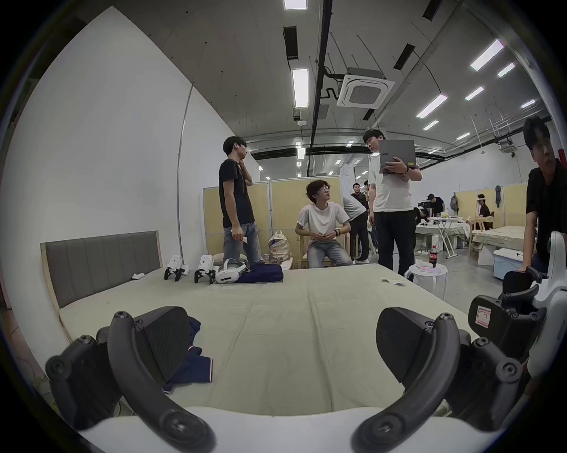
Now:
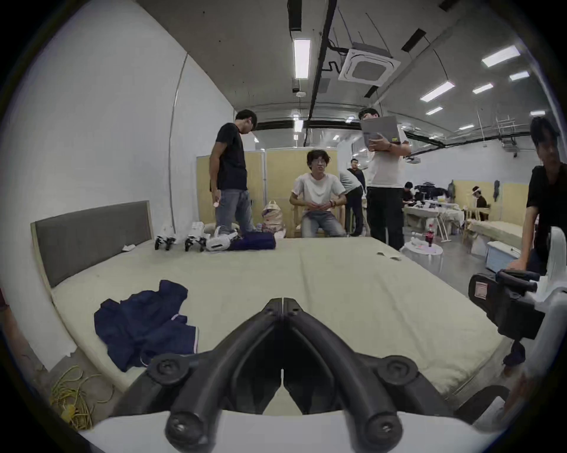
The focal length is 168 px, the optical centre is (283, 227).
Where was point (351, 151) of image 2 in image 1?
[354, 175]
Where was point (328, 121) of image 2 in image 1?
[330, 147]
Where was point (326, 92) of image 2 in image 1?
[326, 118]
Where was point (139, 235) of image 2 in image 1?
[148, 264]
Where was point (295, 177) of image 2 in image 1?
[299, 208]
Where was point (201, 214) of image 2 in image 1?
[209, 245]
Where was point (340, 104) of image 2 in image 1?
[339, 129]
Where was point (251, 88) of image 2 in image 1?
[254, 117]
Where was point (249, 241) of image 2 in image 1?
[257, 274]
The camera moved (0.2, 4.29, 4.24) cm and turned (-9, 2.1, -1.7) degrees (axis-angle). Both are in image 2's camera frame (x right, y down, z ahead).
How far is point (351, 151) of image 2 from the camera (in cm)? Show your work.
Same point in image 1: (354, 175)
Lens distortion: too large to triangulate
Estimated depth ≈ 706.7 cm
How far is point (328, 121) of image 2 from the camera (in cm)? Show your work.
Same point in image 1: (330, 147)
Lens distortion: too large to triangulate
Estimated depth ≈ 589.5 cm
